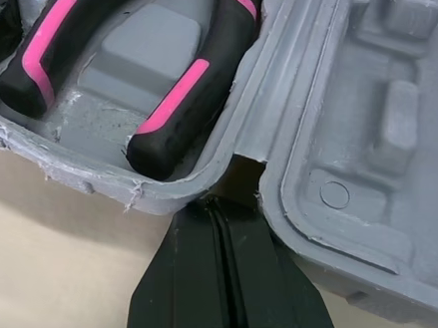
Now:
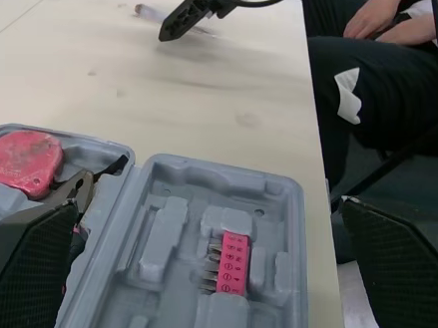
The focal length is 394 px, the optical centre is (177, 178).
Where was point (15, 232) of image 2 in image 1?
on the gripper
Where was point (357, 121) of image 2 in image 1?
out of view
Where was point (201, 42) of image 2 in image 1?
out of view
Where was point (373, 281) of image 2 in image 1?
on the gripper
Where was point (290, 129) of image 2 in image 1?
out of view
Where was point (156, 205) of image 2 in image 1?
out of view
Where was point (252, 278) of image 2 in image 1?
out of view
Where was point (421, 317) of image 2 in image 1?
on the gripper
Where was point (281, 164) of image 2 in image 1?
out of view
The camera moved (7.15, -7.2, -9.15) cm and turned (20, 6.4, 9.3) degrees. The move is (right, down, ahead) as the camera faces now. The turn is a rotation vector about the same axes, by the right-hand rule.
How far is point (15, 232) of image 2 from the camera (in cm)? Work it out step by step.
Match in image 1: it moves with the camera, so can't triangulate
Depth ≈ 7.2 cm
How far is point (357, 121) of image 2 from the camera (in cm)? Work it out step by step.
Match in image 1: out of view, so can't triangulate
Depth ≈ 77.4 cm
